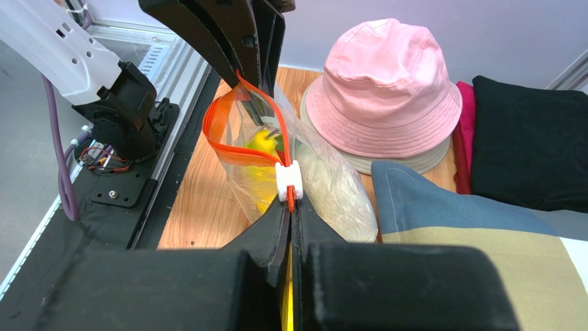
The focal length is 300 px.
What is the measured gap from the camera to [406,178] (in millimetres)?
366

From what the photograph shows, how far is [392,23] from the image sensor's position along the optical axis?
44.6 cm

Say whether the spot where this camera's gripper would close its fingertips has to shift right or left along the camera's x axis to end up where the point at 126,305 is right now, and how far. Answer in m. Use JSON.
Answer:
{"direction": "left", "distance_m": 0.017}

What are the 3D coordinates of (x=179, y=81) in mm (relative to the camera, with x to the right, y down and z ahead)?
(-213, -161, 569)

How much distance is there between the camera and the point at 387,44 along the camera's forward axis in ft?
1.361

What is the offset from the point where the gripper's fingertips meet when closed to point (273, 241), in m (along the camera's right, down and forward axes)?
(-0.004, 0.005, -0.064)

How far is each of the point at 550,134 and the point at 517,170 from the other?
10.4 centimetres

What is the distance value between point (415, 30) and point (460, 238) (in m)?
0.285

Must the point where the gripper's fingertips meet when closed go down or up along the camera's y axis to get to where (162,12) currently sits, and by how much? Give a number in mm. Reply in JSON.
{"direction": "up", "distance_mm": 91}

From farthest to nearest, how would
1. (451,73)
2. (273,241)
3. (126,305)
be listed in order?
1. (451,73)
2. (273,241)
3. (126,305)

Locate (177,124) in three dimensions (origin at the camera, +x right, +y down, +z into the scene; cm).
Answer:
(-19.7, -6.9, 51.4)

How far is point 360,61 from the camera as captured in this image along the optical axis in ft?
1.446

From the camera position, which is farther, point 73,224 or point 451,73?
point 451,73

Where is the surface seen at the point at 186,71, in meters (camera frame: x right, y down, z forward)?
(-0.206, -0.184, 0.585)

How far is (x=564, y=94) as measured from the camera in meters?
0.531

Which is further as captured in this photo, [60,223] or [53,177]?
[53,177]

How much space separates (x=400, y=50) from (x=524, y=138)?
26.9cm

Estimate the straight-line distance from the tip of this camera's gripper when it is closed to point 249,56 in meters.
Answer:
0.090

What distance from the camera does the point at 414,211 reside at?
1.128 feet

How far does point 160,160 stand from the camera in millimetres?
472

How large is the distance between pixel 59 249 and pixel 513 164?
25.95 inches

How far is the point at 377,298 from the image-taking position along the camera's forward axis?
0.101 ft

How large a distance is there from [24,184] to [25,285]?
15.9cm

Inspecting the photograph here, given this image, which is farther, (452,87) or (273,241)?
(452,87)

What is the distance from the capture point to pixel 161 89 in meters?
0.552

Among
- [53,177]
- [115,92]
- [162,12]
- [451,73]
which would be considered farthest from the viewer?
[451,73]

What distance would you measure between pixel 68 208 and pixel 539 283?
544mm
